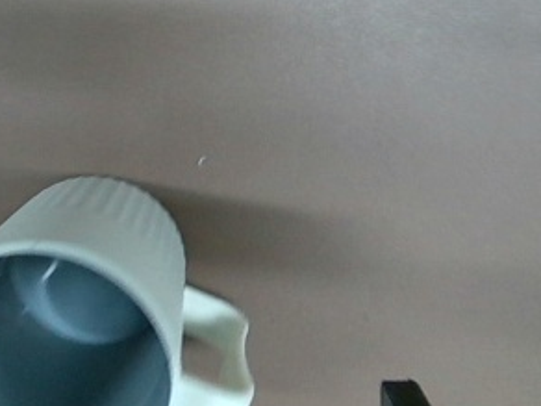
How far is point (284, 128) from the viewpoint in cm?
29.2

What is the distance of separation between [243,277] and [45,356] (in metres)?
0.086

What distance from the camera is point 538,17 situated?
0.938 ft

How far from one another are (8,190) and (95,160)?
3.9cm

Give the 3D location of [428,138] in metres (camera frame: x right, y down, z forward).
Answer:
(0.064, -0.027, 0.296)

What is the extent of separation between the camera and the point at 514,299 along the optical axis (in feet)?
1.041

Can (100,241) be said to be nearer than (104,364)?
Yes

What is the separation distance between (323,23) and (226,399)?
14.6 cm

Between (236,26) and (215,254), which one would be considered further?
(215,254)

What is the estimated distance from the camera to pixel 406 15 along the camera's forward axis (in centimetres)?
28.3

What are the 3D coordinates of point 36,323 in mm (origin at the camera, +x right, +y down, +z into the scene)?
(-98, 50, 298)

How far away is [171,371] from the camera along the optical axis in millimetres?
223

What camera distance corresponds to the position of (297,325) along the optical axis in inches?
12.41

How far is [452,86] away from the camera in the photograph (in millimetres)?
291

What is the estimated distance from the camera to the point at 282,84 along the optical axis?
28.7cm

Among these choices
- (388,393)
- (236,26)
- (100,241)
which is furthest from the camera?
(236,26)

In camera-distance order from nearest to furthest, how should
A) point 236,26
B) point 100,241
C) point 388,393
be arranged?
point 388,393 → point 100,241 → point 236,26

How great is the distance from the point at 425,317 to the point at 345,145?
8.3cm

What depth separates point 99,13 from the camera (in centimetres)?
27.5

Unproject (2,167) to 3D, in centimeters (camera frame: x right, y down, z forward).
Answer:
(-11.1, -1.4, 29.0)

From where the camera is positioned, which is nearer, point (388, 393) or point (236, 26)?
point (388, 393)

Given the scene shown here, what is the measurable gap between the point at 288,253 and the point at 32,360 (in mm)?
111

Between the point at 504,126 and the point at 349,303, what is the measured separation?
0.098 metres
